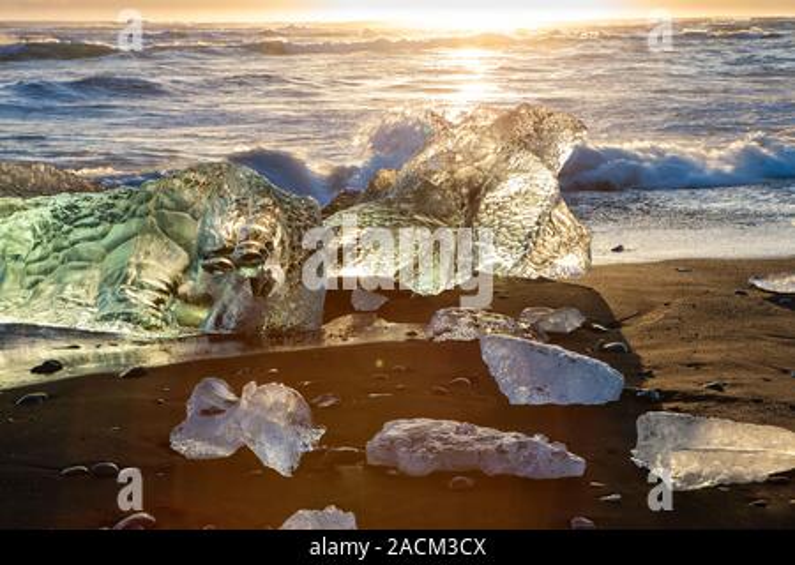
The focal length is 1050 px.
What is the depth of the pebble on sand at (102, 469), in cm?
262.9
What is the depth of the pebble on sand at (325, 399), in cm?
315.8
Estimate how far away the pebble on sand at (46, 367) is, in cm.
355.4
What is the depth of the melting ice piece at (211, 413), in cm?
278.7
